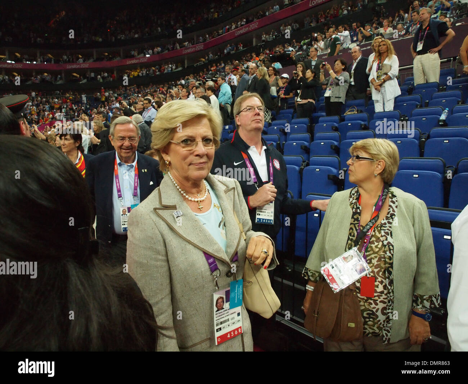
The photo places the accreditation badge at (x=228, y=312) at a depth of 91.2 centimeters.
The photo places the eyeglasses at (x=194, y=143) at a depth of 96.1 centimeters.
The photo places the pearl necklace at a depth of 96.2 centimeters.
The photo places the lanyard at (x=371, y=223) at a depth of 110.4 centimeters.
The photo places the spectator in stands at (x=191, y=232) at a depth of 87.5 centimeters.
